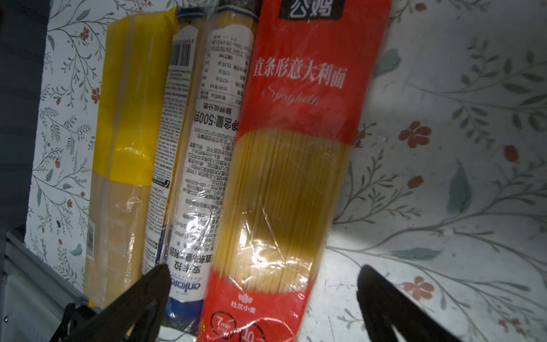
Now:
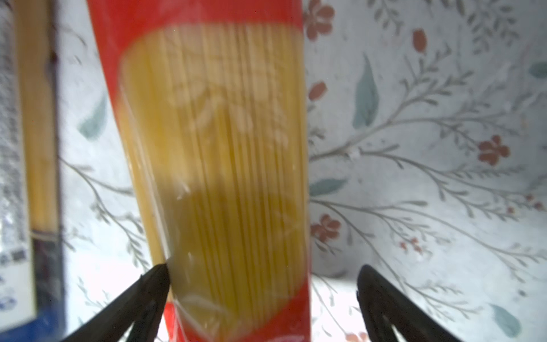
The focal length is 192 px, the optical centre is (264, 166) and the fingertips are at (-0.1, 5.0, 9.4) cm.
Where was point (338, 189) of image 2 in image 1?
[431, 258]
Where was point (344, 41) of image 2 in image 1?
[440, 149]
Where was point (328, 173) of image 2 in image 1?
[423, 243]
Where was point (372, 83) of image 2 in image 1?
[465, 181]
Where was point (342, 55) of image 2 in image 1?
[437, 159]
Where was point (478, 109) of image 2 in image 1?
out of view
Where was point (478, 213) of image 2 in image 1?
out of view
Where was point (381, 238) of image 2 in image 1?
[477, 310]
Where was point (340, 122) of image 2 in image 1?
[435, 206]
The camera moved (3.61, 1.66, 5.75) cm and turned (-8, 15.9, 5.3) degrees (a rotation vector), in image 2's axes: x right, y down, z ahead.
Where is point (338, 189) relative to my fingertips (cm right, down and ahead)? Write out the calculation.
Match in image 1: (431, 258)
Lens distortion: small
Without the rotation = (431, 258) rotated by (8, -15.9, -5.3) degrees = (354, 205)
Disparity in x = 354 - 338 = 16 px
Pixels from centre = 354 - 264 = 90 px
Depth = (focal length · move right - pixels from centre · move ahead) / disparity = (192 · 3.61 - 90 · 5.75) / 16 = (693.12 - 517.5) / 16 = 175.62 / 16 = 11.0 cm
Right of the camera = (x - centre x) · depth / focal length = (338 - 264) · 11.0 / 192 = 4.2 cm
Down from the camera = (y - centre y) · depth / focal length = (189 - 166) · 11.0 / 192 = 1.3 cm
Offset = (right, down, depth) - fingertips = (4.2, 1.3, 11.0) - (-0.1, 5.0, 9.4) = (4.3, -3.7, 1.6) cm
Between the fingers? no
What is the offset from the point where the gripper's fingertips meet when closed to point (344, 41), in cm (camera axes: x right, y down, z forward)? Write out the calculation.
Match in image 1: (440, 149)
Lens distortion: small, but non-square pixels can throw off triangulation
Estimated depth ≈ 8.8 cm
Right of the camera ≈ 3.7 cm
Down from the camera ≈ -5.4 cm
Offset = (right, down, depth) - fingertips = (3.7, -5.4, 8.8) - (-0.1, 5.0, 9.4) = (3.8, -10.4, -0.6) cm
Between the fingers? no
